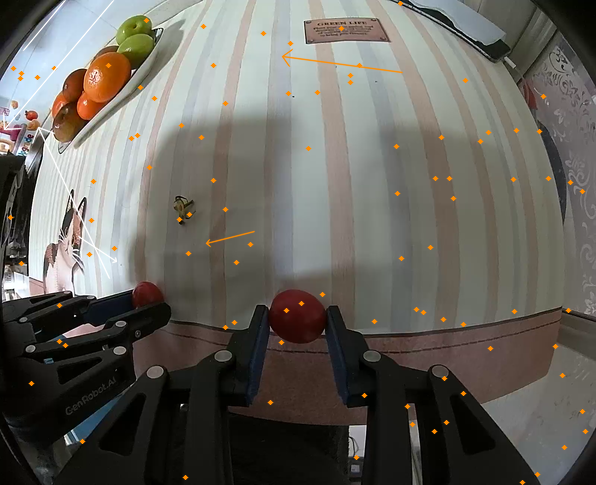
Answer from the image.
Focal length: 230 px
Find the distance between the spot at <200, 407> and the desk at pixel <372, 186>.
13.1 cm
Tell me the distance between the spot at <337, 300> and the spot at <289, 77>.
16.3 cm
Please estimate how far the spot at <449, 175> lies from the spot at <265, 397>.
19.4 cm
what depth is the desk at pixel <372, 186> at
12.5 cm
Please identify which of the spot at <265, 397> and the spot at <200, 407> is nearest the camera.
The spot at <200, 407>
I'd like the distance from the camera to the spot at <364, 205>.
12.5 cm
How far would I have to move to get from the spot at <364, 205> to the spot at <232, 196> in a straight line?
8.1 cm
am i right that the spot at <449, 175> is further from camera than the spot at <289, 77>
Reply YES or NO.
NO
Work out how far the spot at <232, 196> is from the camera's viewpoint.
14.0 cm
